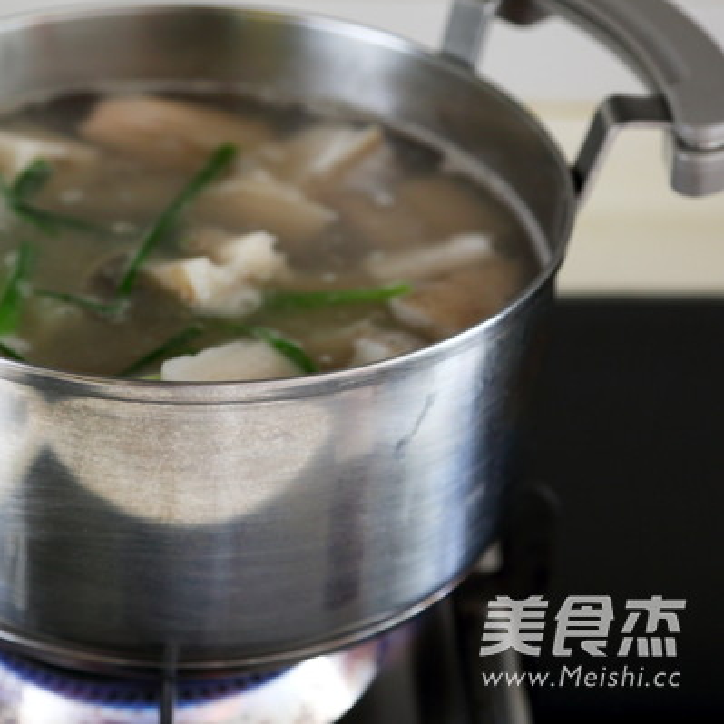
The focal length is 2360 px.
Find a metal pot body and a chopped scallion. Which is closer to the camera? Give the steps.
Metal pot body: at (184, 459), depth ≈ 60.4 cm
Chopped scallion: at (175, 213), depth ≈ 75.3 cm
Depths: 60.4 < 75.3
Closer: metal pot body
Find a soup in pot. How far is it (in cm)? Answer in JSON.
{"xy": [184, 234], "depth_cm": 74.4}
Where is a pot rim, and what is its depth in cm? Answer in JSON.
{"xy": [191, 389], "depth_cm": 59.0}
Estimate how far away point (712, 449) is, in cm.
80.3
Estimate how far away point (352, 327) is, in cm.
69.9
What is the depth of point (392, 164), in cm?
78.0
